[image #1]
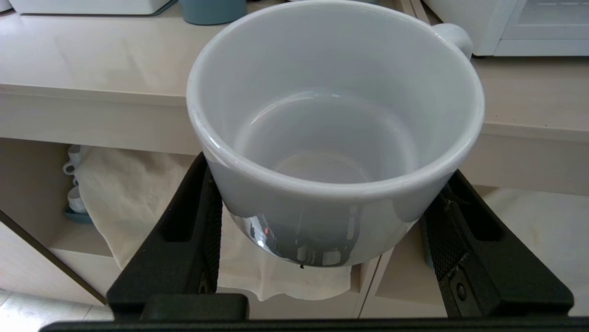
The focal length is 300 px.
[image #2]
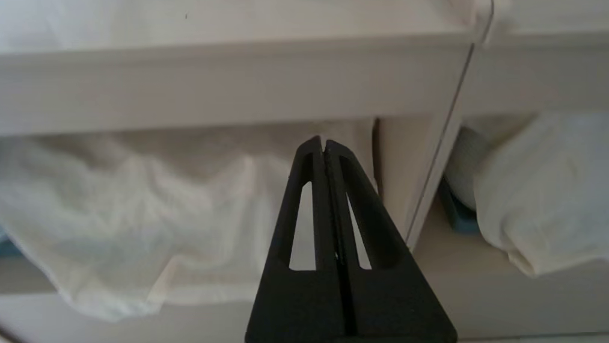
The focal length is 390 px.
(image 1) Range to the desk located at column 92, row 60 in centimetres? Around 41.5 centimetres.
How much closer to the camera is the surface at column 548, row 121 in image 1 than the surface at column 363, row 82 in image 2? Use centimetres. 8.5 centimetres.
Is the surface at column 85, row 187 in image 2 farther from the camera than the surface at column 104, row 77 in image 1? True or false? True.
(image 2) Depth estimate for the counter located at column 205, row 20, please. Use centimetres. Around 37.7 centimetres.
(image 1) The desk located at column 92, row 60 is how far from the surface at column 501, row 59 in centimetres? Around 56.3 centimetres.
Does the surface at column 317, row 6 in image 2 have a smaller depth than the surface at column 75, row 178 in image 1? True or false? True.
